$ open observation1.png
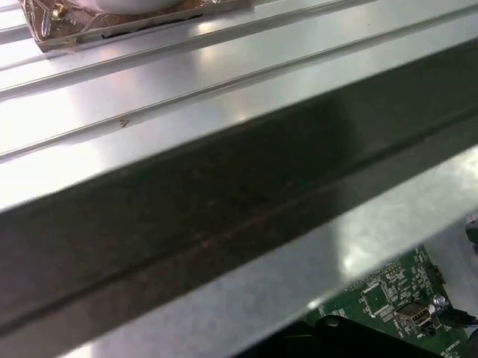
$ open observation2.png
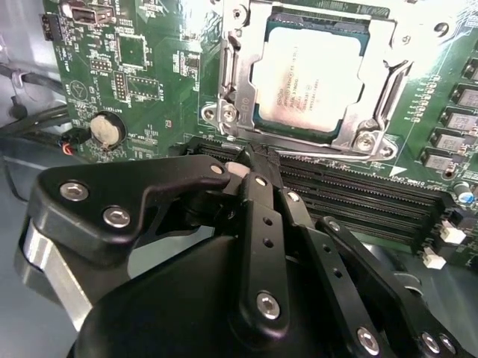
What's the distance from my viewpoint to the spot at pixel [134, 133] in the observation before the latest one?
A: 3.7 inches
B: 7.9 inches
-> B
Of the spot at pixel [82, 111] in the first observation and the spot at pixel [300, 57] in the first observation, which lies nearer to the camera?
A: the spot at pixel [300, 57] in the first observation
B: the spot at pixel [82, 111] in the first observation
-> B
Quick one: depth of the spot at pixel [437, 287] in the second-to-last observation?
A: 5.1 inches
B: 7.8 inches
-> B
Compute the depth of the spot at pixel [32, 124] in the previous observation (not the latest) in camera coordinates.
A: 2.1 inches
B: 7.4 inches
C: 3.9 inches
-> B
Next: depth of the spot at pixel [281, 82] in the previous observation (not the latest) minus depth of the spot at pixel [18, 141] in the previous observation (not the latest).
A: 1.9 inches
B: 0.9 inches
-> A
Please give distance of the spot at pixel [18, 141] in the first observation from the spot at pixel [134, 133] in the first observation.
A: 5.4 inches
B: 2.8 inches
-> B
